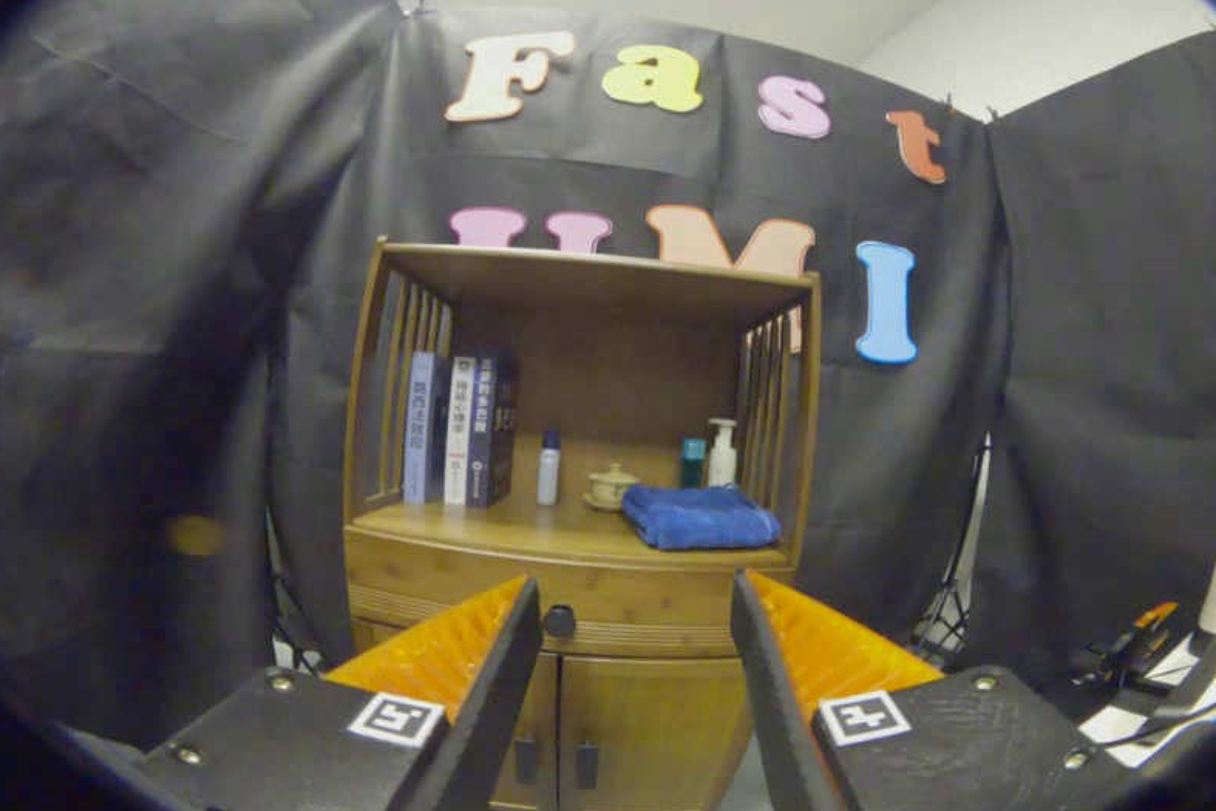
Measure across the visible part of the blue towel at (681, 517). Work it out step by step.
True span: about 19.3 cm
Edge pixels: (627, 517), (776, 519)
Span in the image = sqrt((776 - 627)^2 + (519 - 517)^2) = 149 px
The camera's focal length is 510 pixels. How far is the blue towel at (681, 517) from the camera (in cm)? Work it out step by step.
Distance from the camera = focal length * true span / span in the image = 510 * 19.3 / 149 = 66.1 cm
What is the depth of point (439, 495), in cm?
73.4
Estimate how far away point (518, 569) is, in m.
0.53
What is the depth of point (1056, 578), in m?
0.83
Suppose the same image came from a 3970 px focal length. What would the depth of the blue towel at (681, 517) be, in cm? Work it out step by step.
Distance from the camera = focal length * true span / span in the image = 3970 * 19.3 / 149 = 514.2 cm
